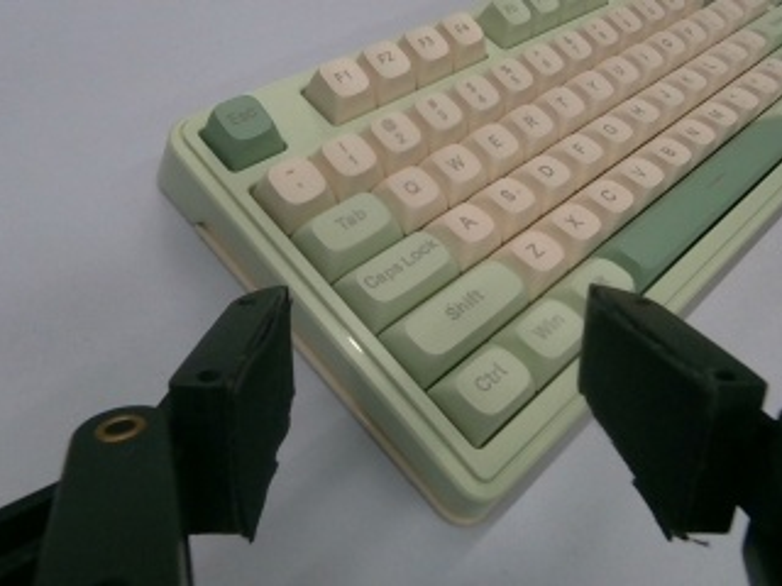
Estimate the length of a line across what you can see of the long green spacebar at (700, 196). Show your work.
Actual span: about 1.7 cm
Opposite edges: (684, 178), (719, 216)
Span in the image = sqrt((719 - 684)^2 + (216 - 178)^2) = 52 px
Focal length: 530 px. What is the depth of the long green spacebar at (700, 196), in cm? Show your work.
Depth = focal length * actual span / span in the image = 530 * 1.7 / 52 = 17.3 cm
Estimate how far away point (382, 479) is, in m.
0.138
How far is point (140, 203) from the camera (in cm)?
18.0
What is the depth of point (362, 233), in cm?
14.6
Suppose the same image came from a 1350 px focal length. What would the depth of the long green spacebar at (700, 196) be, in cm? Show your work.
Depth = focal length * actual span / span in the image = 1350 * 1.7 / 52 = 44.1 cm
